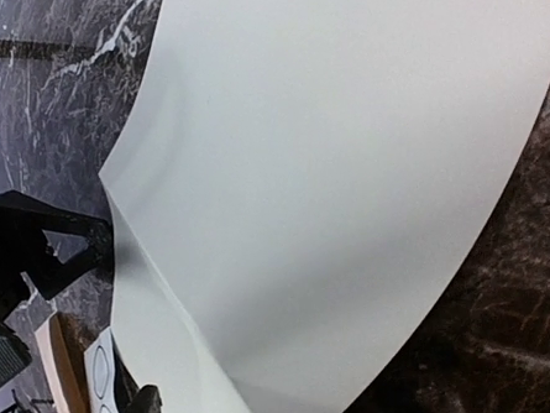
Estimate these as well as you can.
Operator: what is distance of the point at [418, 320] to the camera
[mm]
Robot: 87 mm
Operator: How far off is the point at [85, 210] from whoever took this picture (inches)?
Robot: 8.8 in
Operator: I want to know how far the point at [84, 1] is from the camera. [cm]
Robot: 21.1 cm
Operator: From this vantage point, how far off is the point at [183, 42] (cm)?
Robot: 14.1 cm
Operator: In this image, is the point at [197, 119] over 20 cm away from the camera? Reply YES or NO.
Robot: NO
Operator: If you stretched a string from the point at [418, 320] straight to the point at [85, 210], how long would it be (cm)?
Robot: 19.6 cm
